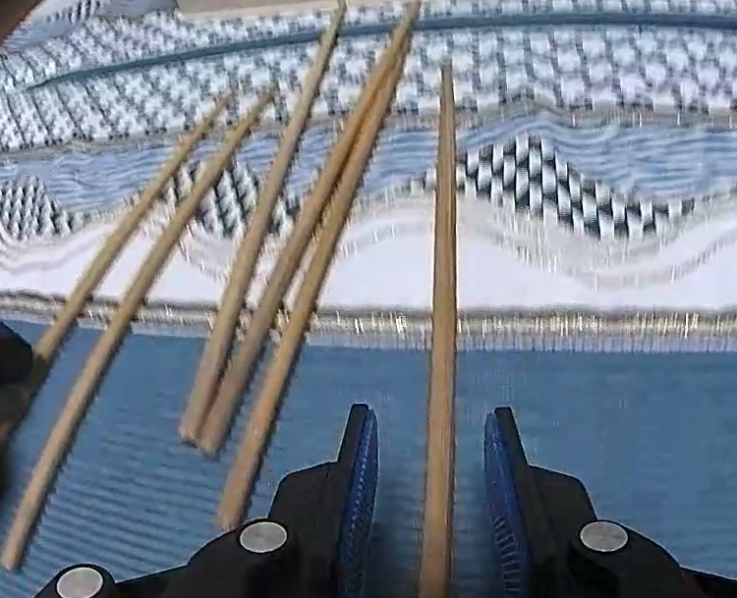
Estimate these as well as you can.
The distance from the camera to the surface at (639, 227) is 190 mm.
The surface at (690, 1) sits 251 mm from the camera.
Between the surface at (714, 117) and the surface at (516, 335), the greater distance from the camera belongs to the surface at (714, 117).
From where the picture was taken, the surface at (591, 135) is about 218 mm away.
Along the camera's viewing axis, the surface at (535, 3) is 272 mm out.
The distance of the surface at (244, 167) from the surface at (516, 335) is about 139 mm.
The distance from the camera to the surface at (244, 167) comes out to 252 mm.
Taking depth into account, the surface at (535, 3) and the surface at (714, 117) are 114 mm apart.
